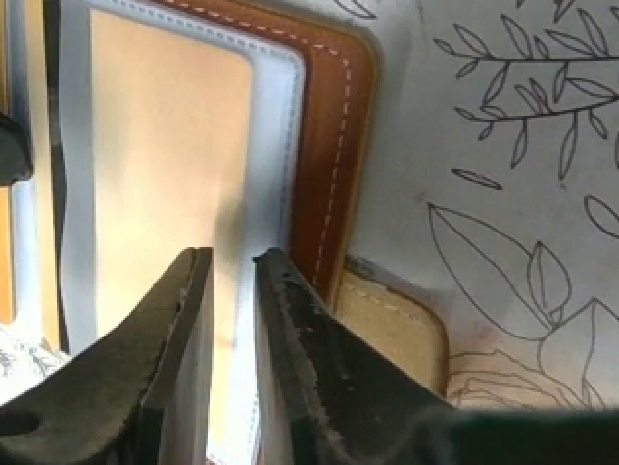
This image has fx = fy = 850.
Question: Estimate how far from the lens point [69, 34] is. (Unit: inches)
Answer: 6.2

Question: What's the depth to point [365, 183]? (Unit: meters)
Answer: 0.140

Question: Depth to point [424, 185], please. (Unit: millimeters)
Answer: 134

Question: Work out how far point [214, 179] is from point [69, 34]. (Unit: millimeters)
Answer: 41

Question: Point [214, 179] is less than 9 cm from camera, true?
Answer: nope

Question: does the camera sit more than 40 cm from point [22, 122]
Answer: nope

